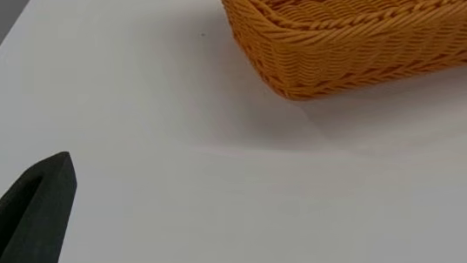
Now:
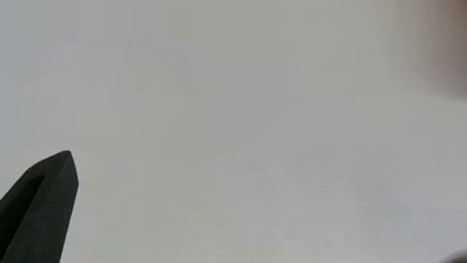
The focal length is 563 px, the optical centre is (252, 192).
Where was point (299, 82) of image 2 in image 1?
[404, 204]
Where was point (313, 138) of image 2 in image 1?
[425, 261]
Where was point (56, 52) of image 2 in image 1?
[156, 179]
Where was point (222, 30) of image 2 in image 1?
[320, 157]
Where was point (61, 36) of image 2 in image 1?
[161, 164]
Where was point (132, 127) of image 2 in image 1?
[230, 249]
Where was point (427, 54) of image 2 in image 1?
out of view
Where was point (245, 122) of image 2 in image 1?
[349, 244]
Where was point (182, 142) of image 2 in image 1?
out of view
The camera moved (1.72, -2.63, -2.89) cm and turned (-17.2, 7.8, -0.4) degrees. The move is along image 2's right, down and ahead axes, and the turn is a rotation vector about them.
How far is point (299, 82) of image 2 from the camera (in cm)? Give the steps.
Match in image 1: (404, 204)
Lens distortion: small
With the camera's turn undone = (404, 204) rotated by (17.2, -7.8, 0.4) degrees = (328, 33)
Disparity in y = 33 - 82 = -49 px
Pixels from centre = 33 - 192 = -159 px
Depth = (focal length × move down - pixels from centre × move ahead) / disparity = (563 × (-2.63) - (-159) × (-2.89)) / (-49) = (-1480.69 - 459.51) / (-49) = -1940.2 / (-49) = 39.6 cm
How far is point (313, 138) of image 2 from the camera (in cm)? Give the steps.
Match in image 1: (425, 261)
Lens distortion: small
With the camera's turn undone = (425, 261) rotated by (17.2, -7.8, 0.4) degrees = (345, 92)
Disparity in y = 92 - 138 = -46 px
Pixels from centre = 92 - 192 = -100 px
Depth = (focal length × move down - pixels from centre × move ahead) / disparity = (563 × (-2.63) - (-100) × (-2.89)) / (-46) = (-1480.69 - 289) / (-46) = -1769.69 / (-46) = 38.5 cm
